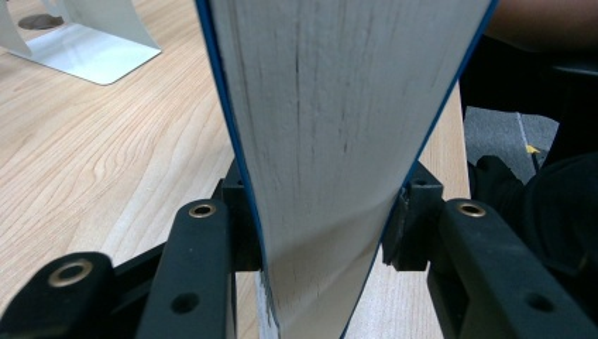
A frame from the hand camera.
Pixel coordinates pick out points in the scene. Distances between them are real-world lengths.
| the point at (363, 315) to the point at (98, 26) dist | 42.5 cm. |
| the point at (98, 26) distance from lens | 36.6 cm. |
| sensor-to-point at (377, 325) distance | 17.4 cm. |
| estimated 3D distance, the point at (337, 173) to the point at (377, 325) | 14.3 cm. |
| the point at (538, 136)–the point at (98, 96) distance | 160.4 cm. |
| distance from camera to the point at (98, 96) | 28.9 cm. |
